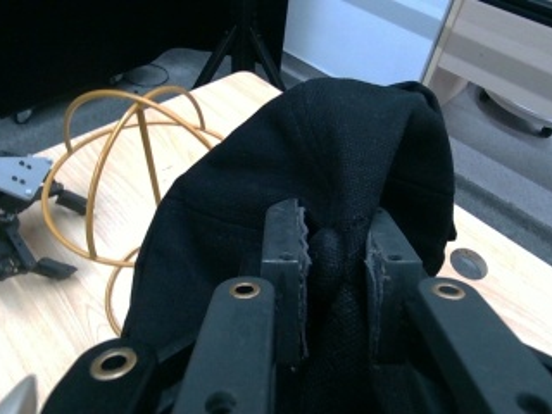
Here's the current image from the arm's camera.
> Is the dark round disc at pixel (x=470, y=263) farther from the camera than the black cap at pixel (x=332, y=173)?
yes
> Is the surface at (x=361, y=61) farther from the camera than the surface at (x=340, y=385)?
yes
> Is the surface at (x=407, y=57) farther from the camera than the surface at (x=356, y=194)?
yes
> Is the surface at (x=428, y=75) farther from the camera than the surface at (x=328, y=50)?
no
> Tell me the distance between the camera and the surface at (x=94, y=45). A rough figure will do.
5 ft
